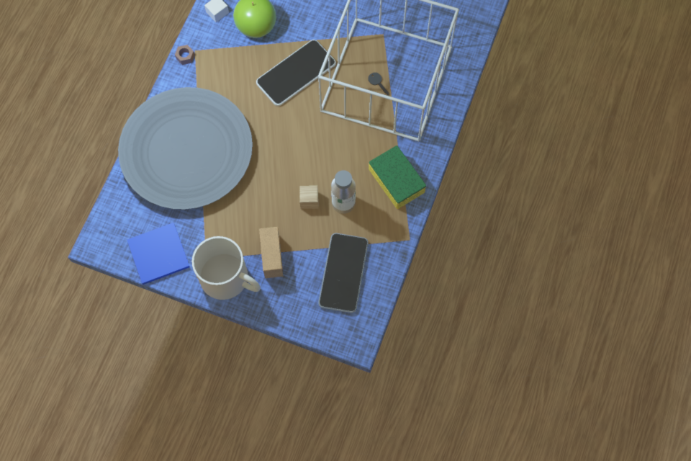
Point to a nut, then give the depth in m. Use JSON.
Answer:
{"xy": [182, 50], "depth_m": 1.933}

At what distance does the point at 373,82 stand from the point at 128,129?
474 mm

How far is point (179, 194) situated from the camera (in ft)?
6.00

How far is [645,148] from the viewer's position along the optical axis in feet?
8.46

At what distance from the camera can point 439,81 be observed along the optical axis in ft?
6.27

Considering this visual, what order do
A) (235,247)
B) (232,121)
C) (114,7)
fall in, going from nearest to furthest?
(235,247), (232,121), (114,7)

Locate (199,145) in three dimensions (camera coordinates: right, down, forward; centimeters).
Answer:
(-27.4, -15.9, 186.8)

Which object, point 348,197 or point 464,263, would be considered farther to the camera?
point 464,263

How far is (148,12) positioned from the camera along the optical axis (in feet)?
8.93

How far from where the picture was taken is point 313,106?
74.80 inches

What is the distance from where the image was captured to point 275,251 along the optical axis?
1.75 m

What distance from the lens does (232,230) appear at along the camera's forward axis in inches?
71.40

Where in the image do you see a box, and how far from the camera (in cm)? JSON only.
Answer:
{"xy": [271, 252], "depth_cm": 175.1}

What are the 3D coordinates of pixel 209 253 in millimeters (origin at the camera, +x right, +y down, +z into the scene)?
(-241, 40, 1767)

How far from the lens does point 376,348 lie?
1.74m

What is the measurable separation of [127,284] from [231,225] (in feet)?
2.40

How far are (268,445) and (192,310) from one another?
0.38 meters

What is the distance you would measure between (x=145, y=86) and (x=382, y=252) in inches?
43.93
